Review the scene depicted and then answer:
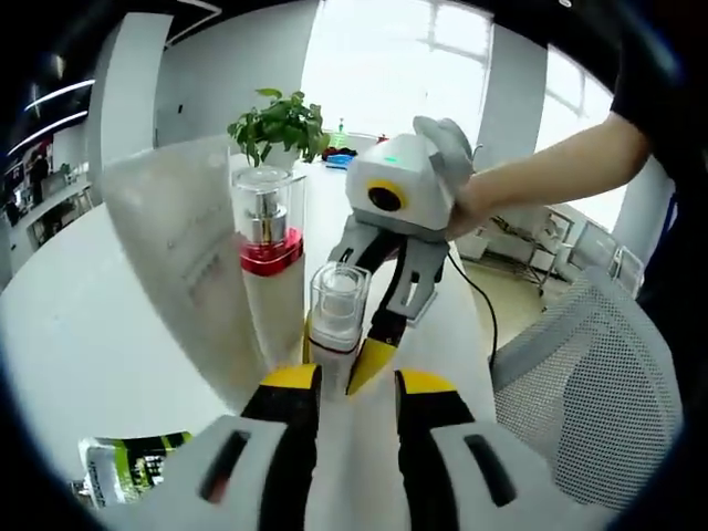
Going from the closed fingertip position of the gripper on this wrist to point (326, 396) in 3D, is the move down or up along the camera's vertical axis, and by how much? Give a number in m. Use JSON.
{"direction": "down", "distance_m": 0.058}

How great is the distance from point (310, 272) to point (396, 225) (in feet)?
0.600

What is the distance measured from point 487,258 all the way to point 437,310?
7.677 feet

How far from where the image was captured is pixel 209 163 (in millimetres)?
65

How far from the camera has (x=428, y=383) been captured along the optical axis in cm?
9.3

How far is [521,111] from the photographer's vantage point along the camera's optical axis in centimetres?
151.1

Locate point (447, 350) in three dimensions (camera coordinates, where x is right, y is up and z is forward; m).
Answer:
(0.101, -0.096, 0.240)

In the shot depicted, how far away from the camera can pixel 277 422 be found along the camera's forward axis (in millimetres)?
62

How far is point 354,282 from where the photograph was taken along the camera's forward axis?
121 millimetres

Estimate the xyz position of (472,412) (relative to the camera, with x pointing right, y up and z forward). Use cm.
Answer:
(11.1, -14.2, 17.3)

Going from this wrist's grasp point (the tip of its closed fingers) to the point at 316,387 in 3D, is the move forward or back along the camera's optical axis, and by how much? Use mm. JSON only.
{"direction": "back", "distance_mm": 33}

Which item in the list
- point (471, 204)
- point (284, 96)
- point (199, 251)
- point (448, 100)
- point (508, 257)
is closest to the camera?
point (199, 251)

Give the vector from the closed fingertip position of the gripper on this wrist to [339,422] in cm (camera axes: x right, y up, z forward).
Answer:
(-1.3, -7.7, 3.5)

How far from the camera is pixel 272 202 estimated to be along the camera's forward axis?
0.355ft

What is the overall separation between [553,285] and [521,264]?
0.494 m

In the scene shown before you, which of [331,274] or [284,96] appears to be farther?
[284,96]

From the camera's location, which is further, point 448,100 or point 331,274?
point 448,100

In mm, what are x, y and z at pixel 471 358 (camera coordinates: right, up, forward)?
(130, -108, 231)

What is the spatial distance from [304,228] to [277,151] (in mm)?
475

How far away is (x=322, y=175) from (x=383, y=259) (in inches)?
29.38

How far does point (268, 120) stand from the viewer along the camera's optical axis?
63.6cm

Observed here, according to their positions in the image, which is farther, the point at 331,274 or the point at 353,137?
the point at 353,137

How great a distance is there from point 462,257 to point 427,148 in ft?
7.361

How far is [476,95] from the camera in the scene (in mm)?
1600

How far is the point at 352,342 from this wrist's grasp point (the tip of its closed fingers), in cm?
0.8

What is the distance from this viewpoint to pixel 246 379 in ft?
0.345

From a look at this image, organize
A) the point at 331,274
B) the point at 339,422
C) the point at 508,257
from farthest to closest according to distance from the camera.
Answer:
the point at 508,257 → the point at 339,422 → the point at 331,274
